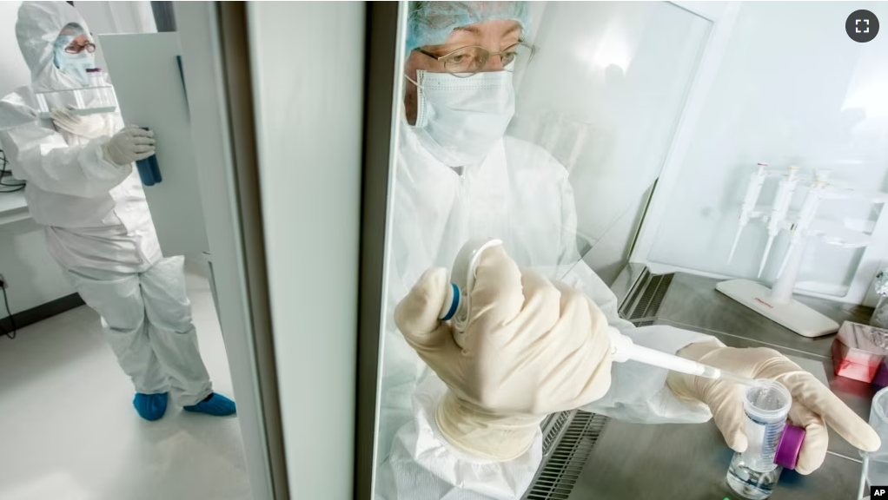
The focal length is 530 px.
Which one's nearer, the adjustable pipette at (x=617, y=339) or the white face mask at (x=462, y=115)?

adjustable pipette

Measure the eyeglasses at (x=480, y=58) to the white face mask at (x=462, y=115), straight line. Report lengths in cm.

5.6

Let me know the depth of the surface at (x=202, y=55). Report lengths in cm.

27.2

what's the real distance the surface at (x=327, y=5) to the adjustable pipette at (x=617, y=339)
Report lengths in cm.

35.2

Now find how far the surface at (x=248, y=13) is from the surface at (x=487, y=332). Report lengths in cm.

25.0

For this image, determine the depth of the eyeglasses at (x=480, y=58). Report lengths in cm.

51.7

How far from the camera would you say the surface at (x=248, y=13) is (cm)?

26.2

